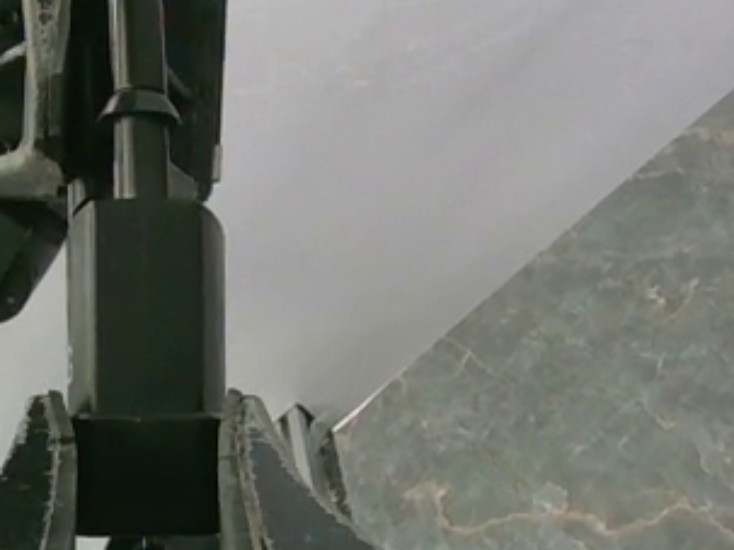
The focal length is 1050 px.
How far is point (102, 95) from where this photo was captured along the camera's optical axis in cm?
17.3

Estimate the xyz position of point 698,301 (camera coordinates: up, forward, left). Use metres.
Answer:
(-0.014, 0.591, -0.170)

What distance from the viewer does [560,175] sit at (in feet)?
2.640

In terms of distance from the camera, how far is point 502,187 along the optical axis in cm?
80.0

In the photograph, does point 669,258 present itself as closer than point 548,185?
Yes

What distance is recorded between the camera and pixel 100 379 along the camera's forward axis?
138 mm

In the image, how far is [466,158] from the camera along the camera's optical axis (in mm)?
787

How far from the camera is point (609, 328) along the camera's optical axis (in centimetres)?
63.0

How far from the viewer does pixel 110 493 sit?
133 mm

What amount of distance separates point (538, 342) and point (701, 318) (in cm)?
11.1

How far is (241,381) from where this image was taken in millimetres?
823

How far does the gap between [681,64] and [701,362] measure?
30.4 cm

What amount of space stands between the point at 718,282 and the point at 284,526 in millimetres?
534

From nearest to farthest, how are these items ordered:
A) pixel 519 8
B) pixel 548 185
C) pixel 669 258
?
pixel 669 258
pixel 519 8
pixel 548 185

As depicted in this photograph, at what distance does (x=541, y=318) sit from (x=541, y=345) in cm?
2.6

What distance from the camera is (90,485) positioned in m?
0.126

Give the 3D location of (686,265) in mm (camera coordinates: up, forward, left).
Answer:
(5, 624, -173)

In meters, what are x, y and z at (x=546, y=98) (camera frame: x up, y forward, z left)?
(0.125, 0.781, -0.122)

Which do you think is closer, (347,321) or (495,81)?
(495,81)

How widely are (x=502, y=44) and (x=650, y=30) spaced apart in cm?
10.2

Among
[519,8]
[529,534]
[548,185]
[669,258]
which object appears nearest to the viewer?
[529,534]

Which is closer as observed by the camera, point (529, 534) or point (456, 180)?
point (529, 534)

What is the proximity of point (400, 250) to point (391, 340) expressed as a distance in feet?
0.243
